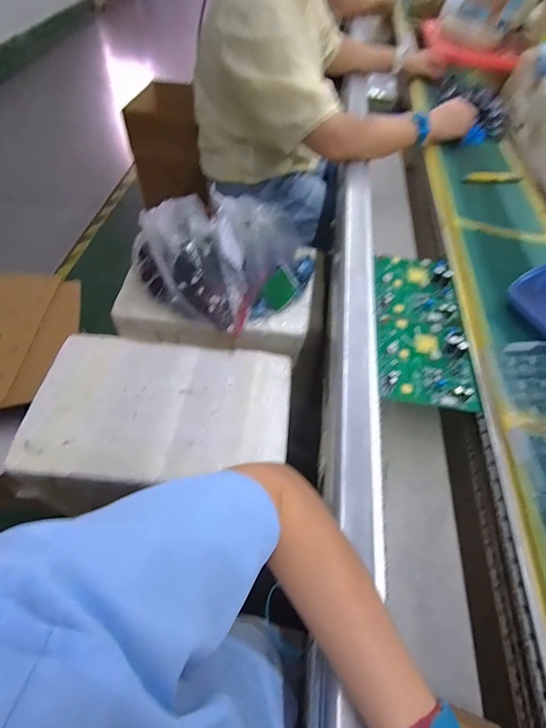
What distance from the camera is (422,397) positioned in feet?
1.481

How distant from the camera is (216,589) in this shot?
20.4 centimetres

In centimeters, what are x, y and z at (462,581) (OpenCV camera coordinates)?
(21.5, 24.7, 42.7)

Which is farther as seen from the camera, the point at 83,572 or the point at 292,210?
the point at 292,210

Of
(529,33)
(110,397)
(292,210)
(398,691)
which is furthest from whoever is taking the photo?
(529,33)

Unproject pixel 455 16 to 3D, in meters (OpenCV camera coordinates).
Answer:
(0.611, -1.166, 1.259)

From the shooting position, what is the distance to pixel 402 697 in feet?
0.762

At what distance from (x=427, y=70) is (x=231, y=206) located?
2.590 feet

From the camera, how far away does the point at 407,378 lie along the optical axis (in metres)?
0.466

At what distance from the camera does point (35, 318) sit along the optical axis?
0.960 metres

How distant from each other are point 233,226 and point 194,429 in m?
0.411

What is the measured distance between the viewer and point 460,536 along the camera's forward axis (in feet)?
1.487

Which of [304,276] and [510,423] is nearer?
[510,423]

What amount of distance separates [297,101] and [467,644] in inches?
34.28

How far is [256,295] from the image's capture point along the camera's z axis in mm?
797

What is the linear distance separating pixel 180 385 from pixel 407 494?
43.4 centimetres

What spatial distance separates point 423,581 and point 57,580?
0.424m

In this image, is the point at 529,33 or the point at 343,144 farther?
the point at 529,33

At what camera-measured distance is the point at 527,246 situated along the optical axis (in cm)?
62.4

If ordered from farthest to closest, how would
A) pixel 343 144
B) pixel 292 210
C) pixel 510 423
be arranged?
pixel 292 210, pixel 343 144, pixel 510 423

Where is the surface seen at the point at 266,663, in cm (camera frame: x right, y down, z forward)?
(-0.7, 33.5, 42.0)

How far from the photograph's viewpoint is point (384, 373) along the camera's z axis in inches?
18.47

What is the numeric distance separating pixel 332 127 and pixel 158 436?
2.217 feet
